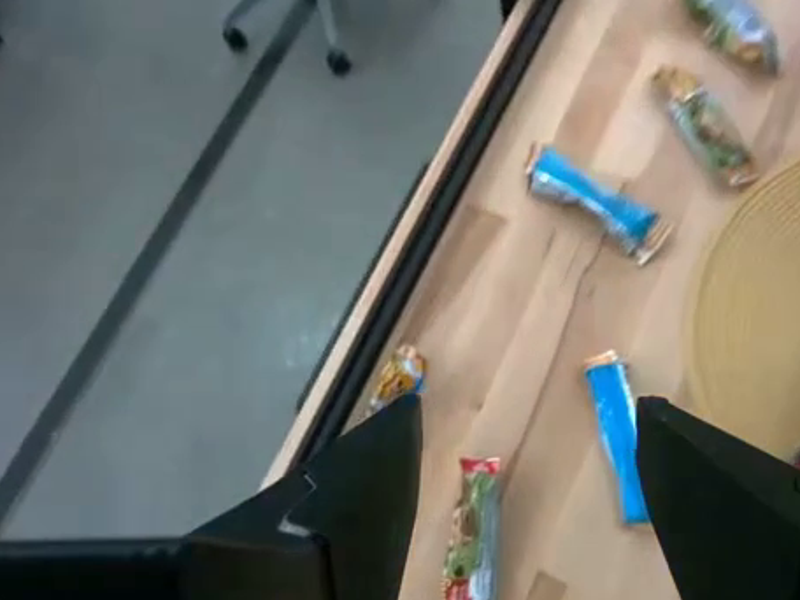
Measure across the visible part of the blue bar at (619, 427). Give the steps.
Real span ≈ 12.1 cm
Opposite edges: (601, 354), (643, 523)
Span in pixels = √((643 − 601)² + (523 − 354)²) = 174 px
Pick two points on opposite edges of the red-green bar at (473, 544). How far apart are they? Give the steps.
Real span ≈ 3.6 cm
Opposite edges: (447, 543), (498, 545)
Span in pixels = √((498 − 447)² + (545 − 543)²) = 51 px
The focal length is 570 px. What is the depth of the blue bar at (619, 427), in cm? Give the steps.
Distance = focal length × real span ÷ span in pixels = 570 × 12.1 ÷ 174 = 39.6 cm
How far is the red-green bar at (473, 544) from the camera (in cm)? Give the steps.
Distance = focal length × real span ÷ span in pixels = 570 × 3.6 ÷ 51 = 40.2 cm
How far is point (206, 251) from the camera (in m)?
1.57
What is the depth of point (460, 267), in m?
0.49
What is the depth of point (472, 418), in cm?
44.7
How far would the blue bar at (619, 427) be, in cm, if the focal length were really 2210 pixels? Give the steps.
Distance = focal length × real span ÷ span in pixels = 2210 × 12.1 ÷ 174 = 153.7 cm
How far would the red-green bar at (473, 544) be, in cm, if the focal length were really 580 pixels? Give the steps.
Distance = focal length × real span ÷ span in pixels = 580 × 3.6 ÷ 51 = 40.9 cm
